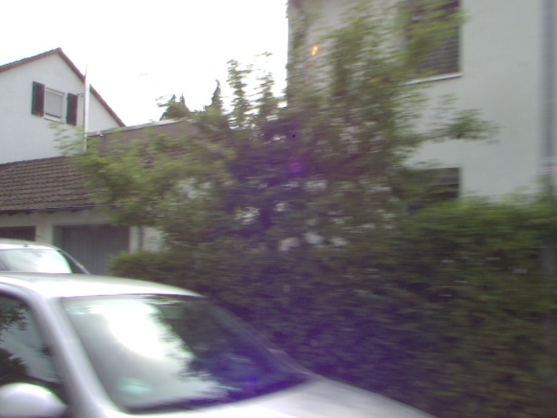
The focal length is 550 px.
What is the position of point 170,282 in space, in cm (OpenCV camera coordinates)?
(-118, 77, 595)

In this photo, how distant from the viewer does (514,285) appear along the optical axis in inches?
165

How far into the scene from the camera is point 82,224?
37.0ft

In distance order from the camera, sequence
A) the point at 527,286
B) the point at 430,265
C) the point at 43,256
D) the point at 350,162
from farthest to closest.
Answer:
the point at 43,256
the point at 350,162
the point at 430,265
the point at 527,286

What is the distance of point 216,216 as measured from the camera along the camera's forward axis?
21.0 ft

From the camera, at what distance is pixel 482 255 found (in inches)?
170

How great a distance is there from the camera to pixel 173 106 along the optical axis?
6.22 m

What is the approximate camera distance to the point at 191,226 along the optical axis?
20.4ft

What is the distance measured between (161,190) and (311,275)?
2501 mm

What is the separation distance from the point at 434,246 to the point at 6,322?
3.33 metres

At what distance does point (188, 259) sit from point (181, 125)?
1.53m

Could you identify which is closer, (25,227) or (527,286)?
(527,286)

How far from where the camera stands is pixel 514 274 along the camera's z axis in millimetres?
4271

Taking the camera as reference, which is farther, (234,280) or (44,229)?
(44,229)

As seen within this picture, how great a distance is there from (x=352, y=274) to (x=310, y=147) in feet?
6.59

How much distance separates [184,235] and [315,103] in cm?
196

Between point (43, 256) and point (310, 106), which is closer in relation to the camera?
point (310, 106)

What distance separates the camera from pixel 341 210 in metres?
6.16

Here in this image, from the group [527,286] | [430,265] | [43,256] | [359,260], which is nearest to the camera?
[527,286]

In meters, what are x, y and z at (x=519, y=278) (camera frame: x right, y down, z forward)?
(1.87, 0.52, 4.25)

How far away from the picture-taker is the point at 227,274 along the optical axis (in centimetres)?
555

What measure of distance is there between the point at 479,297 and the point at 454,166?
4.36m

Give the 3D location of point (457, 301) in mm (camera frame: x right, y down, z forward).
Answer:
(1556, 775, 4757)
